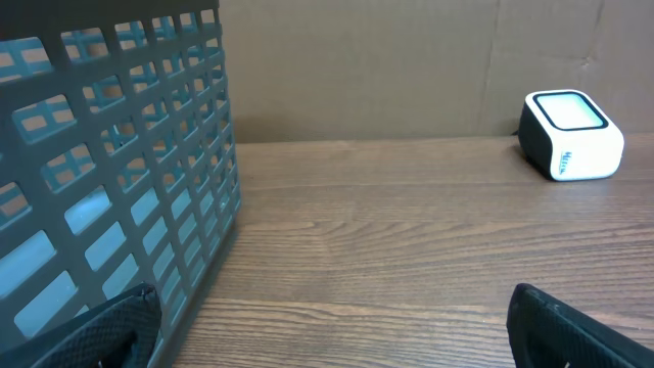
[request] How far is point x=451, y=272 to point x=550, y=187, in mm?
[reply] ~221mm
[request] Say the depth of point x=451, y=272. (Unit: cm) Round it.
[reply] ~32cm
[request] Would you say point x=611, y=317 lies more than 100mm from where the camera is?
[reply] yes
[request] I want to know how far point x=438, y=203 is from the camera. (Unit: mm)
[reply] ~424mm
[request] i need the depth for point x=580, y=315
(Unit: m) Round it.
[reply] ~0.07m
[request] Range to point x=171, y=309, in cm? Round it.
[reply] ~24cm
